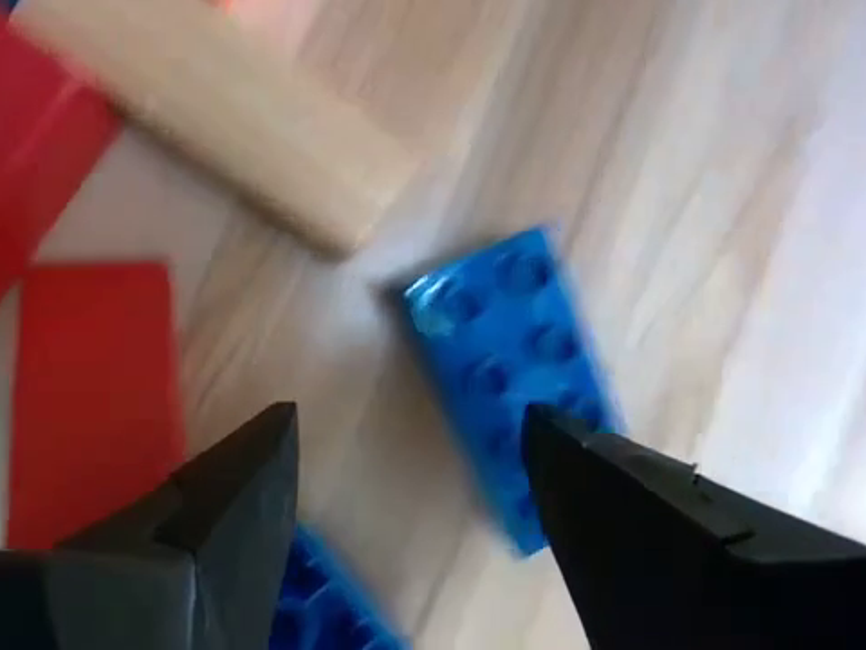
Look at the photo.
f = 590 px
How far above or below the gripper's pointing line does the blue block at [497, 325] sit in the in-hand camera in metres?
0.013 m up
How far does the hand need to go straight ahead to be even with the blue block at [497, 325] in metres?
0.019 m
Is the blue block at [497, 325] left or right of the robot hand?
right
